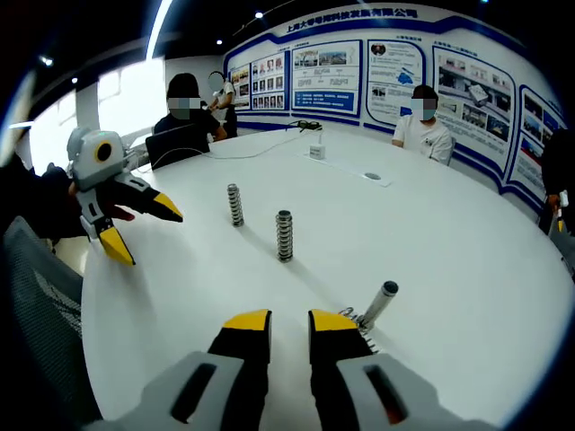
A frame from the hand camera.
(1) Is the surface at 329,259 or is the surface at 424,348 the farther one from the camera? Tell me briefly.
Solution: The surface at 329,259 lies farther out.
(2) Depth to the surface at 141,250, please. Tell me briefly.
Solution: I'd say 20.2 cm.
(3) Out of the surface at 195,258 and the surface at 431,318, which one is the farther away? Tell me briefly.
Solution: The surface at 195,258 is the more distant one.
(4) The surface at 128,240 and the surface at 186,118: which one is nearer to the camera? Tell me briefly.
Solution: That's the surface at 128,240.
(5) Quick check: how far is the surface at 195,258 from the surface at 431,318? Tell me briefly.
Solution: My estimate is 26.4 cm.
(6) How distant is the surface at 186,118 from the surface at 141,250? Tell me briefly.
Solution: Somewhere around 98.5 cm.
